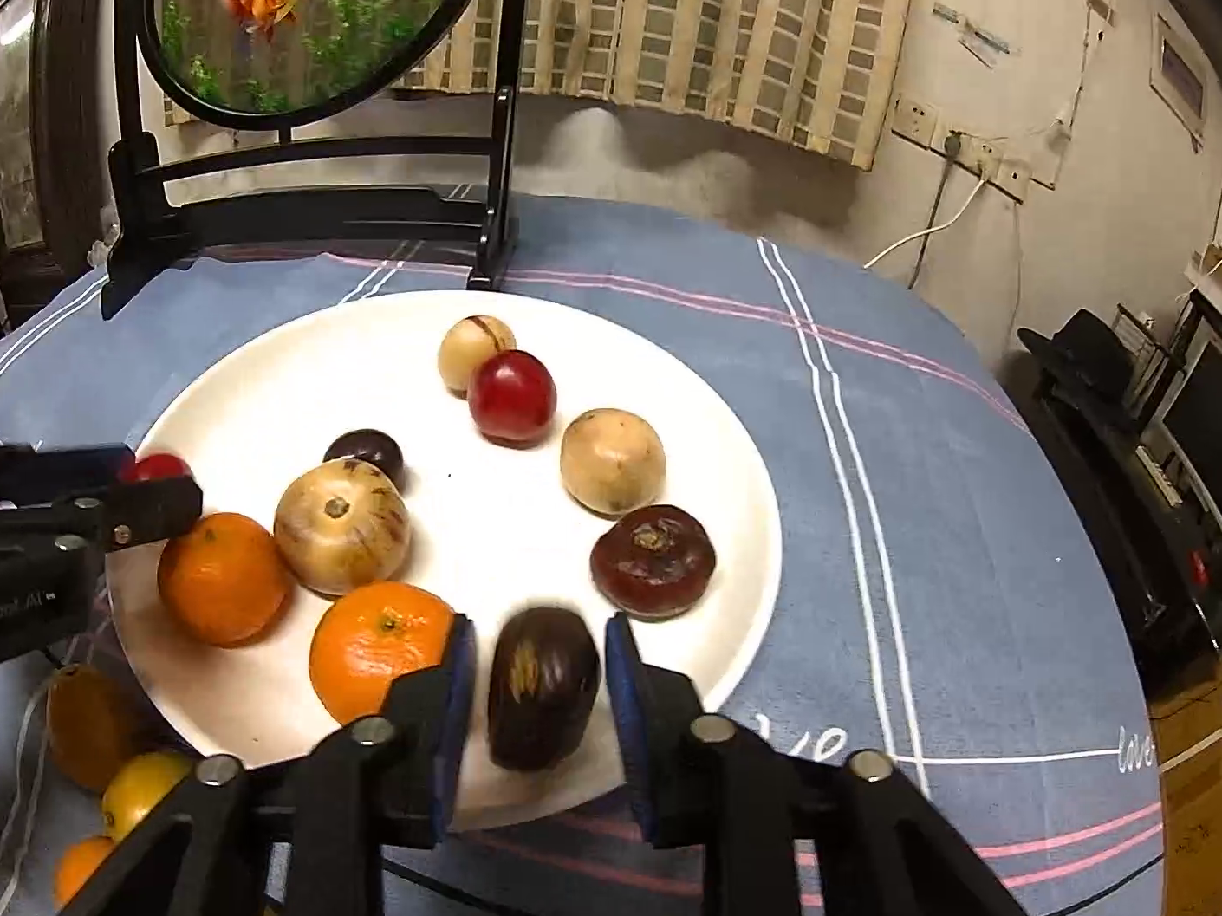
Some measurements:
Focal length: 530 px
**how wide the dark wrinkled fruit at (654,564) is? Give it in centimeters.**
approx. 4.0 centimeters

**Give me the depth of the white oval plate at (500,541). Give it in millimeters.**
approx. 200 millimeters

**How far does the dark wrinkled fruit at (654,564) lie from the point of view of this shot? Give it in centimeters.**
approx. 17.0 centimeters

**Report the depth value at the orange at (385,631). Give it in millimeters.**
approx. 126 millimeters

